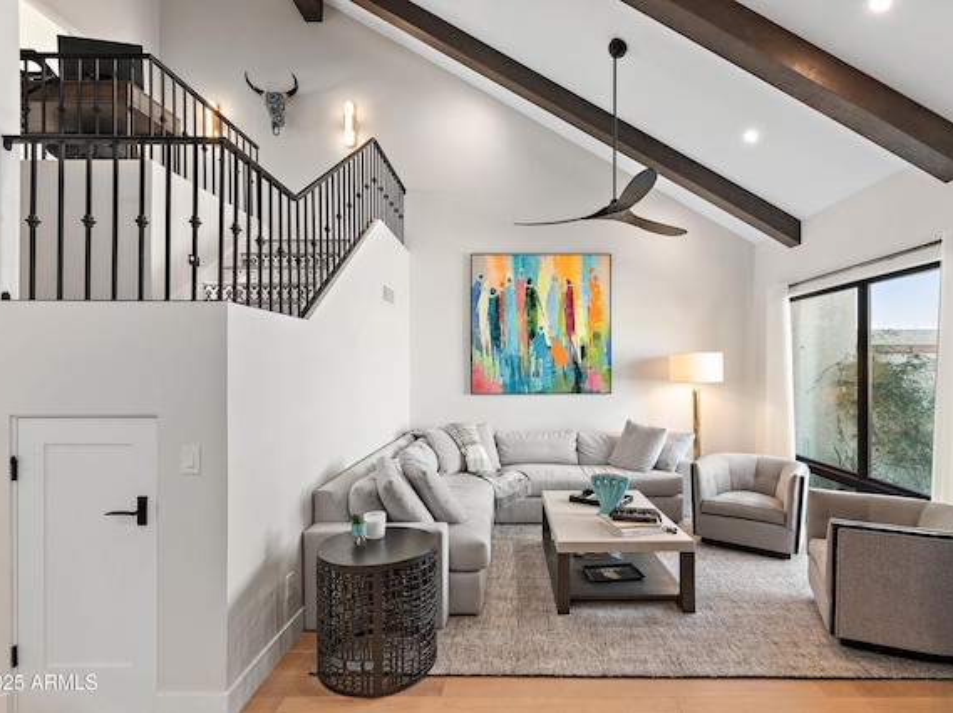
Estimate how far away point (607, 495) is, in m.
4.04
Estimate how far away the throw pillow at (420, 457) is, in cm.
444.9
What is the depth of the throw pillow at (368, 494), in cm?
360.5
